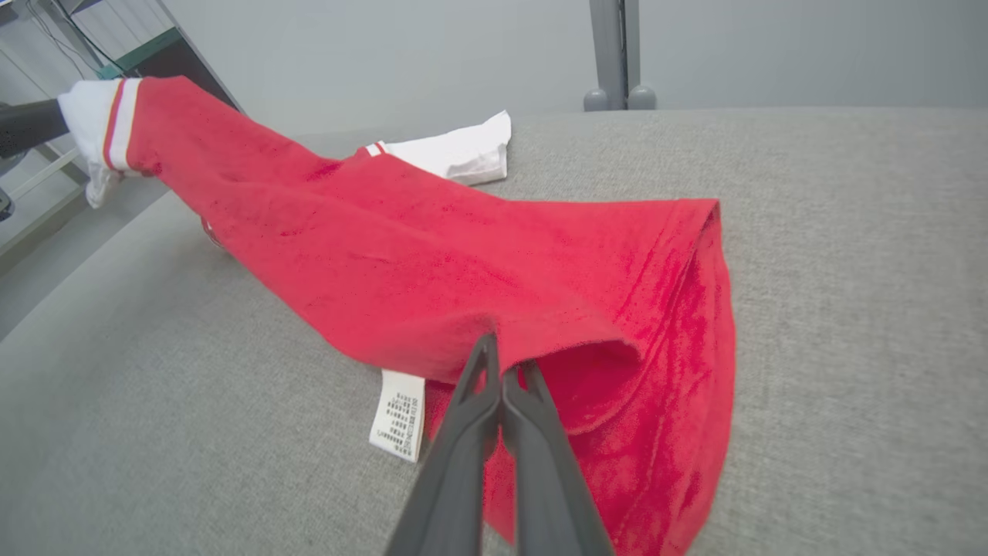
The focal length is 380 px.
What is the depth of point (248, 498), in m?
0.161
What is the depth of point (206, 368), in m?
0.220
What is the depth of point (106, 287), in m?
0.354
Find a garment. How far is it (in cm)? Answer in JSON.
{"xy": [463, 262], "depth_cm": 16.3}
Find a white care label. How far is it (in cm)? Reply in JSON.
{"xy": [397, 414], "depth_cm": 14.5}
